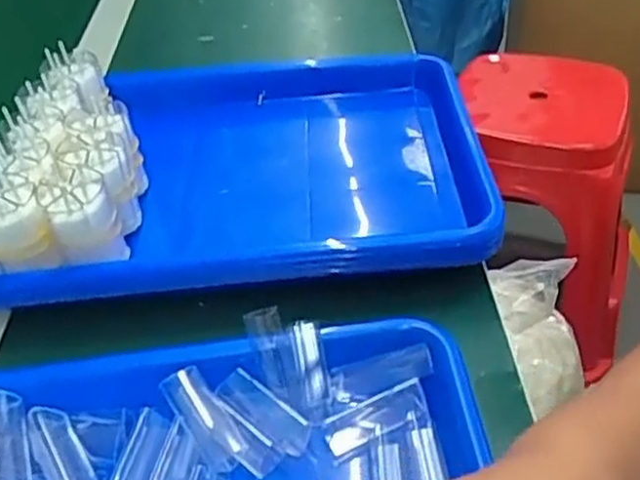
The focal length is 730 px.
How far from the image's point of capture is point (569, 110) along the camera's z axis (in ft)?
3.656

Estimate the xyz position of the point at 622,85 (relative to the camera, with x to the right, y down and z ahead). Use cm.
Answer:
(50.8, -26.0, 117.8)

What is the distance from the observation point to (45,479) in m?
0.361

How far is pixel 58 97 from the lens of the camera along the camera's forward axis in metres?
0.520

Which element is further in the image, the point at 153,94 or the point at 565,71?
the point at 565,71

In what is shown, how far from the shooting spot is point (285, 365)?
1.302ft

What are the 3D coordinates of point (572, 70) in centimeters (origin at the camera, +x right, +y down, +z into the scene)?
(42.2, -28.4, 118.5)

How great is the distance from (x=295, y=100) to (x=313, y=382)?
29.6 cm

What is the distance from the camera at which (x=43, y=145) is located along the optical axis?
47.5 cm

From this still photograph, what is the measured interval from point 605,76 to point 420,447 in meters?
1.001

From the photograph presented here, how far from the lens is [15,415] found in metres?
0.386

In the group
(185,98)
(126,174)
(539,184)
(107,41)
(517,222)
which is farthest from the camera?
(517,222)

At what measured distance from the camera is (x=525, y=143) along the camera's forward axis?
1.076 m

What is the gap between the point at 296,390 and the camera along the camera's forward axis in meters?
0.394

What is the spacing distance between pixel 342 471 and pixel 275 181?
24.0 centimetres

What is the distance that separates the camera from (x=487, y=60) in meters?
1.223

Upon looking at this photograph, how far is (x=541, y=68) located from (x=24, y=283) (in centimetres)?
98.6

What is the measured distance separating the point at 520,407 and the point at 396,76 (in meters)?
0.317

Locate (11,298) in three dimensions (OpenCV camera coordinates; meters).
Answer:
(-0.175, 0.033, 0.443)

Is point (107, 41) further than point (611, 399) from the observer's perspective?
Yes

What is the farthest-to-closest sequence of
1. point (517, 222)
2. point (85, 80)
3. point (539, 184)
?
1. point (517, 222)
2. point (539, 184)
3. point (85, 80)

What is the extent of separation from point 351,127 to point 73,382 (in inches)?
12.58

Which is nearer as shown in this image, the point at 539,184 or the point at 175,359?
the point at 175,359
